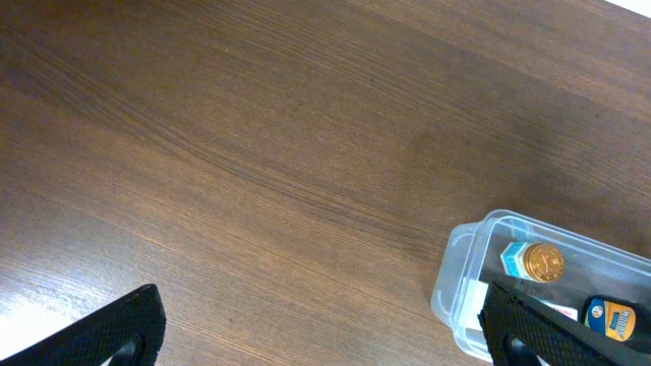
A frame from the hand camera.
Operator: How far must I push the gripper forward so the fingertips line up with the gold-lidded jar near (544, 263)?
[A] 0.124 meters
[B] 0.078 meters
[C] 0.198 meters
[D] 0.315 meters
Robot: [C] 0.198 meters
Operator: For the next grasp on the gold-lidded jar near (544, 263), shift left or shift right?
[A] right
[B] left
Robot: [A] right
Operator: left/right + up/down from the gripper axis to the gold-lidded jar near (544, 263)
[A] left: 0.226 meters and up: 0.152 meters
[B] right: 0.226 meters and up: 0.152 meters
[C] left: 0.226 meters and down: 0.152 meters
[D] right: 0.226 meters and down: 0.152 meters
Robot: [D] right: 0.226 meters and down: 0.152 meters
